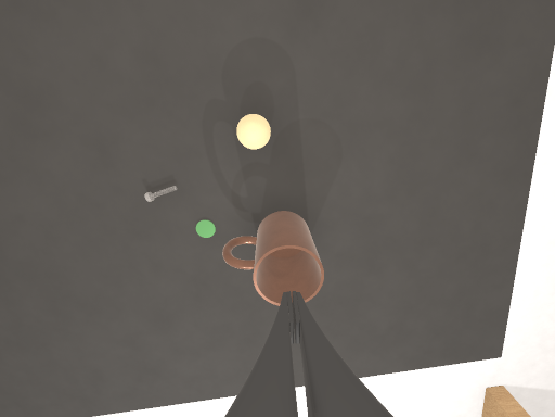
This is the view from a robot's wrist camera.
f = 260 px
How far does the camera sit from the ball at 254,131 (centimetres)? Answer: 26.8 cm
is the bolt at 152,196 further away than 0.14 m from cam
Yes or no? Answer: Yes
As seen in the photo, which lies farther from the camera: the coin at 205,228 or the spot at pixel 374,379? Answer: The spot at pixel 374,379
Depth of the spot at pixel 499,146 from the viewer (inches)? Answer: 12.6 in
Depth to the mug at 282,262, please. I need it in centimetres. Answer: 34.4 cm
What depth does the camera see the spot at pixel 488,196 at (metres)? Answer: 0.340 m
